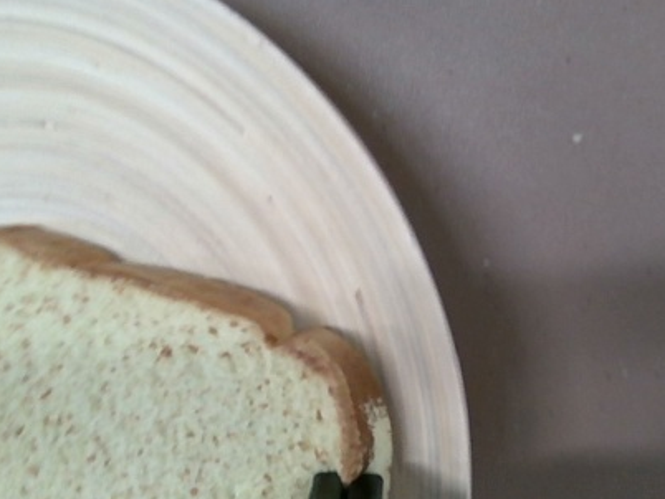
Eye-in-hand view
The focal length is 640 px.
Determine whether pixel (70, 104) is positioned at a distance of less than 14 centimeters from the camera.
no

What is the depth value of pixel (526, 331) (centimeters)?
18.0

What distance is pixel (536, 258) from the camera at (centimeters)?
17.8

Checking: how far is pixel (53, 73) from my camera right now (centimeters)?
19.5

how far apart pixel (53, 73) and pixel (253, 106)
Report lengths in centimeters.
6.5

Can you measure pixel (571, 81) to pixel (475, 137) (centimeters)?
3.0

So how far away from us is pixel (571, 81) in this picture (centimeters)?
17.3

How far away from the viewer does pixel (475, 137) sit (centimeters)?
18.2

